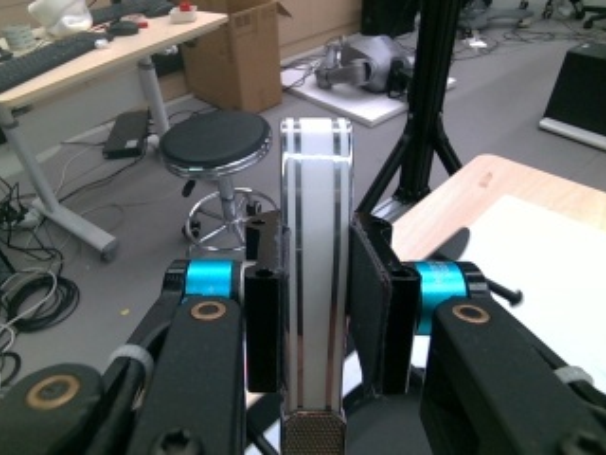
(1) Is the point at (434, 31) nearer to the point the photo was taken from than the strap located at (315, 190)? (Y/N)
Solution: N.
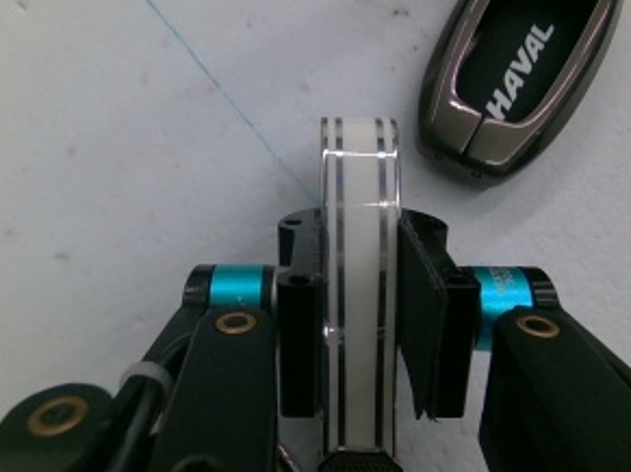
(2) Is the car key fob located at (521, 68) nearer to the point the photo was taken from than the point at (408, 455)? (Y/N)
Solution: N.
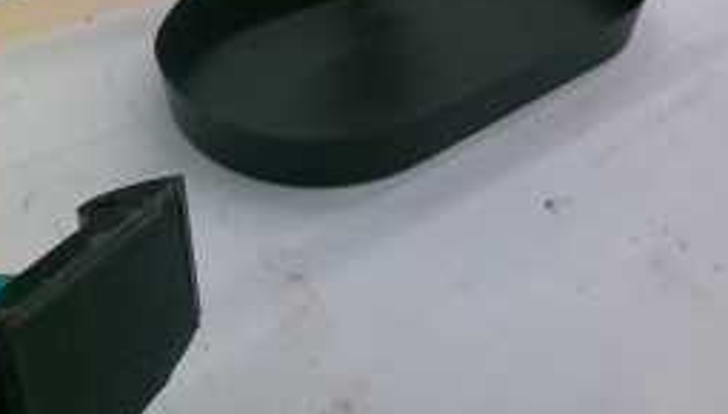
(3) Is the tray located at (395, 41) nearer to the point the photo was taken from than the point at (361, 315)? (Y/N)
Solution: N.
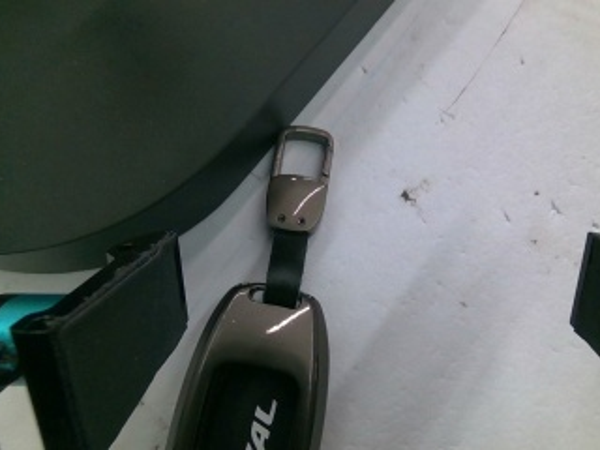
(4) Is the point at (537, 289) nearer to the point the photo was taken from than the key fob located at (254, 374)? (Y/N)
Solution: N.
